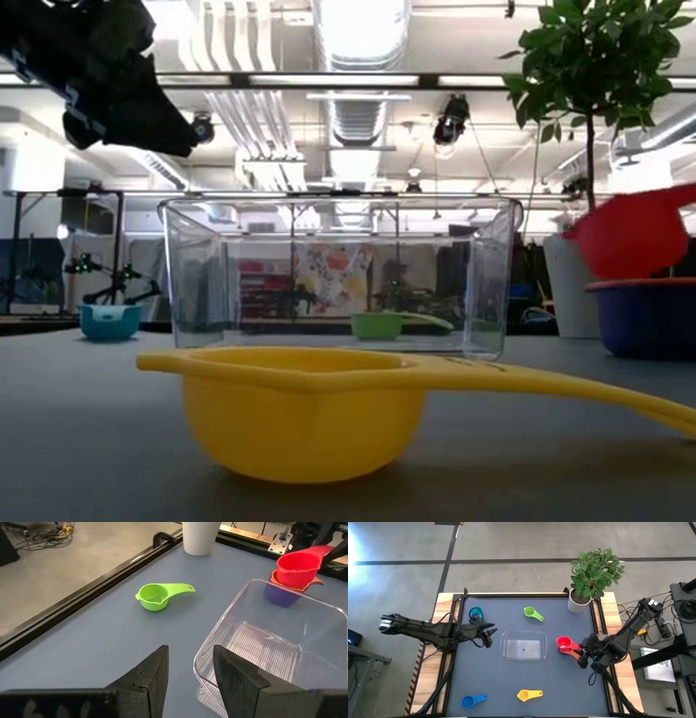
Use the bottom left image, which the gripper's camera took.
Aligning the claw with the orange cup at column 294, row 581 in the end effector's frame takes 22.4 cm right and 1.3 cm up.
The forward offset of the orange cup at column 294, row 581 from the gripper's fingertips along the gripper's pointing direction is 25.7 cm.
